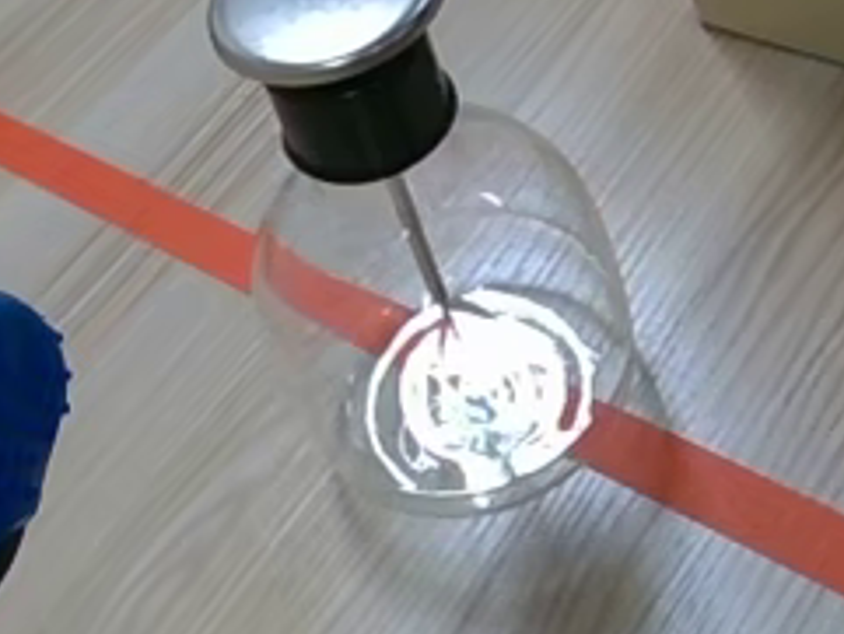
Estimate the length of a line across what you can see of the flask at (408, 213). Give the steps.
Physical span: about 8.2 cm
Endpoints: (253, 278), (557, 151)
Apparent span = sqrt((557 - 253)^2 + (278 - 151)^2) = 329 px
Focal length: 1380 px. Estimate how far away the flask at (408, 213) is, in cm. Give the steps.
Depth = focal length * physical span / apparent span = 1380 * 8.2 / 329 = 34.4 cm
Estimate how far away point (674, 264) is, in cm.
41.1
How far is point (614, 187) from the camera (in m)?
0.43
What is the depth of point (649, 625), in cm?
34.7
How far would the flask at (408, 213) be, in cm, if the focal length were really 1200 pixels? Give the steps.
Depth = focal length * physical span / apparent span = 1200 * 8.2 / 329 = 29.9 cm
